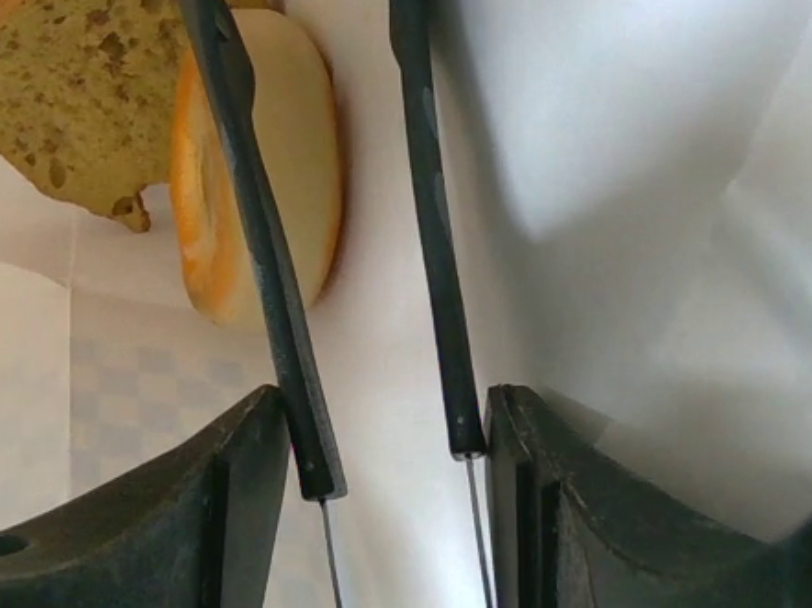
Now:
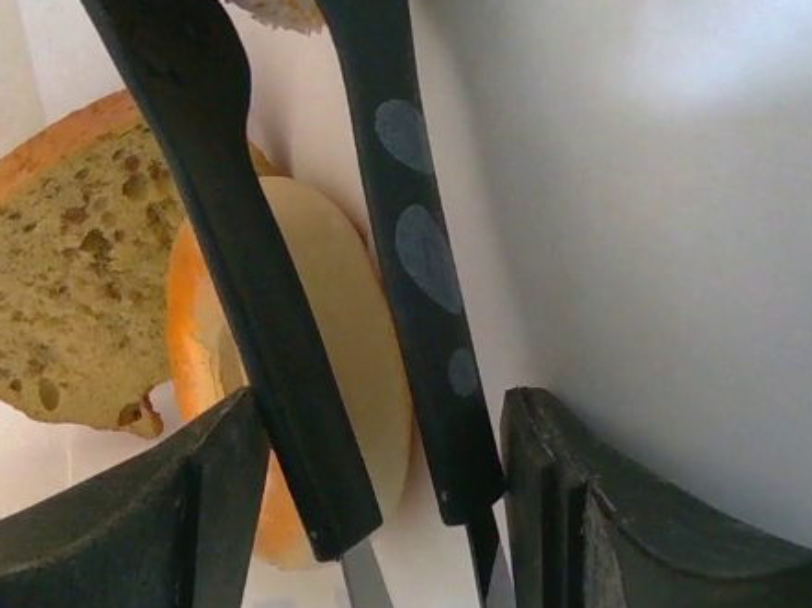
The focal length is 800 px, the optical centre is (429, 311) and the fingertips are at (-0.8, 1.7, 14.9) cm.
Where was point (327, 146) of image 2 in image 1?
out of view
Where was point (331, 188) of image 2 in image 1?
[313, 27]
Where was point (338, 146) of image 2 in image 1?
[324, 0]
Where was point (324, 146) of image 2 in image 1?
out of view
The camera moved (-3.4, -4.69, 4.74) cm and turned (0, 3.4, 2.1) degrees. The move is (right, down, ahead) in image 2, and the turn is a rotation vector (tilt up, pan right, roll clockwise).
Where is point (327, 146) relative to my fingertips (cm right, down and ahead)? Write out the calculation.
In image 1: out of view, so can't triangulate
Depth ≈ 18.8 cm
Right of the camera = (x - centre x) · depth / focal length = (327 - 429) · 18.8 / 800 = -2.4 cm
Down from the camera = (y - centre y) · depth / focal length = (146 - 311) · 18.8 / 800 = -3.9 cm
From the fingertips = (right, down, depth) - fingertips = (-2.4, -3.9, 18.8) - (-0.8, 1.7, 14.9) = (-1.6, -5.6, 3.9) cm
If I closed now, would that point be between the fingertips? no
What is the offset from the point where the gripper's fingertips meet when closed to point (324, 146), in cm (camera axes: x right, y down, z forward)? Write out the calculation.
In image 1: out of view, so can't triangulate
Depth ≈ 19.0 cm
Right of the camera = (x - centre x) · depth / focal length = (324 - 429) · 19.0 / 800 = -2.5 cm
Down from the camera = (y - centre y) · depth / focal length = (146 - 311) · 19.0 / 800 = -3.9 cm
From the fingertips = (right, down, depth) - fingertips = (-2.5, -3.9, 19.0) - (-0.8, 1.7, 14.9) = (-1.7, -5.6, 4.1) cm
If I closed now, would that point be between the fingertips? no
